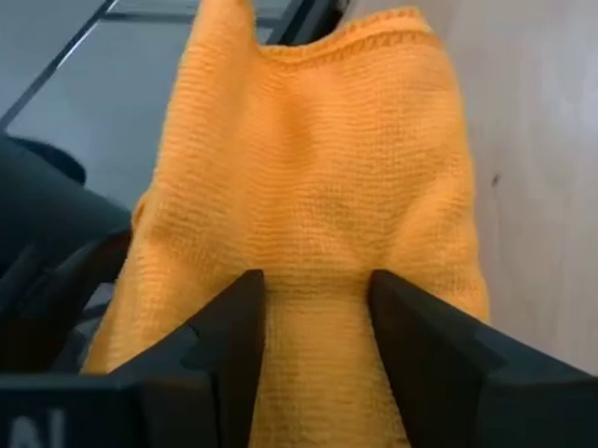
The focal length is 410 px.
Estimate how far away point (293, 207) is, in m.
0.104
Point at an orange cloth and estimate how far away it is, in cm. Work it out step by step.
Position in the image: (309, 191)
Endpoints: (156, 171), (480, 273)
Span in the image = √((480 − 156)² + (273 − 171)²) = 340 px
Physical span ≈ 7.9 cm
Depth = focal length × physical span ÷ span in the image = 410 × 7.9 ÷ 340 = 9.5 cm
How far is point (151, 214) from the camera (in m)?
0.094
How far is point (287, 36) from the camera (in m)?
0.156
